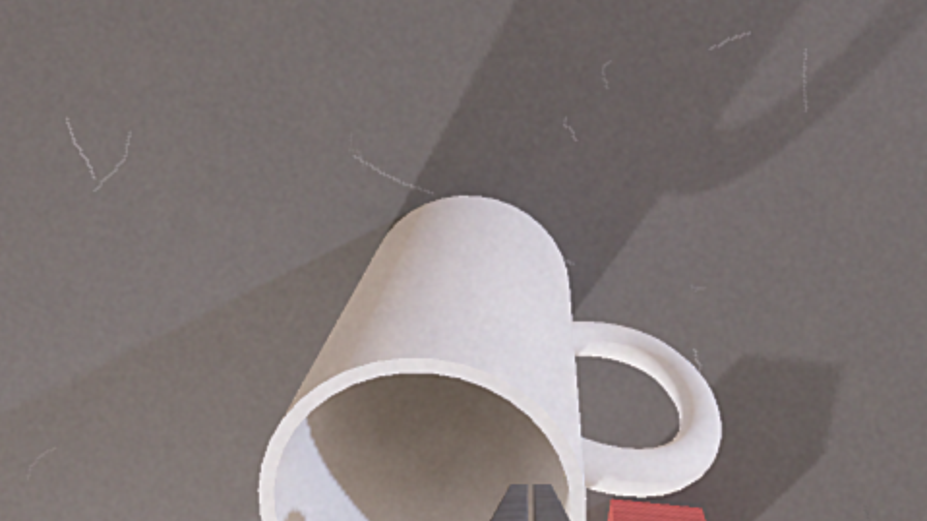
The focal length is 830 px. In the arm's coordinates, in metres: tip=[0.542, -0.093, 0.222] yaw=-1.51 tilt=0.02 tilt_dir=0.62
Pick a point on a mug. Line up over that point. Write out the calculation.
Mug: at (448, 442)
Where the gripper would land: (536, 251)
Offset right in the picture ≈ -0.025 m
Offset up in the picture ≈ -0.045 m
Picture right, in the arm's axes = (cos(yaw), sin(yaw)) = (cos(-1.51), sin(-1.51)) = (0.061, -0.998)
Picture up, in the arm's axes = (-sin(yaw), cos(yaw)) = (0.998, 0.061)
Move = offset right × picture right + offset up × picture up = -0.025 × (0.061, -0.998) + (-0.045) × (0.998, 0.061) = (-0.046, 0.022) m
New position = tip + move = (0.542, -0.093) + (-0.046, 0.022) = (0.496, -0.071) m
Distance to move = √((-0.046)² + 0.022²) = 0.051 m
Lined up already (within 0.02 m)? 0.051 ≥ 0.02, so no
